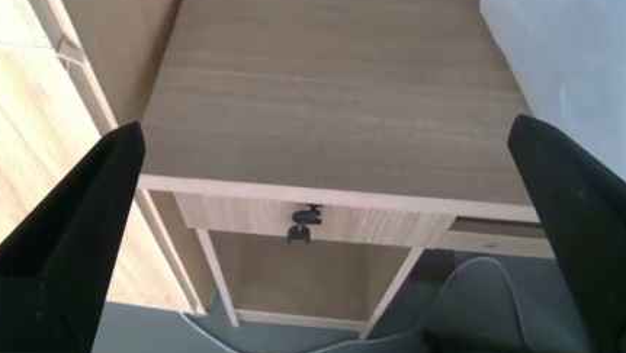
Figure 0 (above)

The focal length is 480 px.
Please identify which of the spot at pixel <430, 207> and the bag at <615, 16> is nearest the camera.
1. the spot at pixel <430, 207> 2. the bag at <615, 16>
2. the bag at <615, 16>
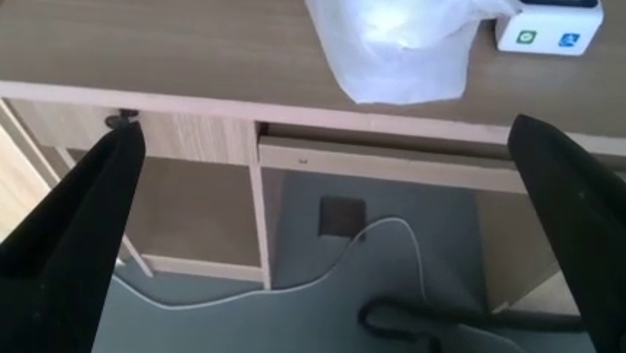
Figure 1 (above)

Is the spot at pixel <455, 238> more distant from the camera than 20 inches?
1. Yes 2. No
1. Yes
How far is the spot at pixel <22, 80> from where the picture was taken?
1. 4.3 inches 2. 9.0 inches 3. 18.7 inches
3. 18.7 inches
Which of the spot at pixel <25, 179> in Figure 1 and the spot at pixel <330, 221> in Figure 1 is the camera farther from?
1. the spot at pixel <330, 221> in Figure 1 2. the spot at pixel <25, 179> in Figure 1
1. the spot at pixel <330, 221> in Figure 1
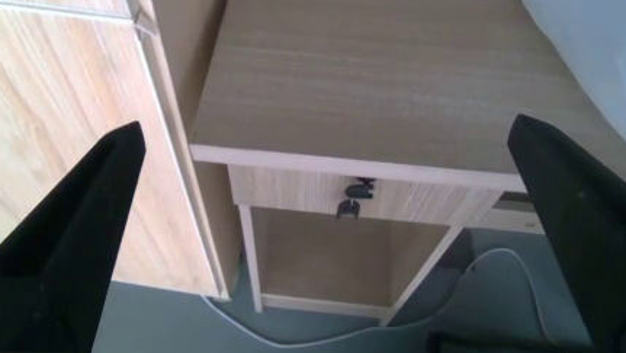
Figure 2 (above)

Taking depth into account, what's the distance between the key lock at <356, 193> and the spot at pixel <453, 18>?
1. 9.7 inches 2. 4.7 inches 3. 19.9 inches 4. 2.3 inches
1. 9.7 inches
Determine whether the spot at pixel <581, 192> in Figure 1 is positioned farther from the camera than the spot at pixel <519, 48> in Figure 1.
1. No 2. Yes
1. No
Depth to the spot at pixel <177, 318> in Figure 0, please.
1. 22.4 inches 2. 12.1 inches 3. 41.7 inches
3. 41.7 inches
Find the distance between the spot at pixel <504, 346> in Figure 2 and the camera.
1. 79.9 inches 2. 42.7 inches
2. 42.7 inches
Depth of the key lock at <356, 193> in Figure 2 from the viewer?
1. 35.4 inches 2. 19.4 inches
2. 19.4 inches
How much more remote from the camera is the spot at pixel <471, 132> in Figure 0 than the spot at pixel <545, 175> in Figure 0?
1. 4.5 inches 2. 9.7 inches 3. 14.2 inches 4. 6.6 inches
3. 14.2 inches
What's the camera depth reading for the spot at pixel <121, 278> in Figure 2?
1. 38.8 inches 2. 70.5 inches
1. 38.8 inches
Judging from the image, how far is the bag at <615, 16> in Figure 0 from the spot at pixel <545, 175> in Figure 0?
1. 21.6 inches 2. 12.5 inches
2. 12.5 inches
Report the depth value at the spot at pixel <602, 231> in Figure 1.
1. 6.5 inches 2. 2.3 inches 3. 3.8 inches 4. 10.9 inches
3. 3.8 inches
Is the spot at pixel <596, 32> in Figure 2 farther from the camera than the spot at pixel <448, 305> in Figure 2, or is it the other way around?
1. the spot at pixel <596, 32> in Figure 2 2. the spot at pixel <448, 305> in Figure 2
2. the spot at pixel <448, 305> in Figure 2
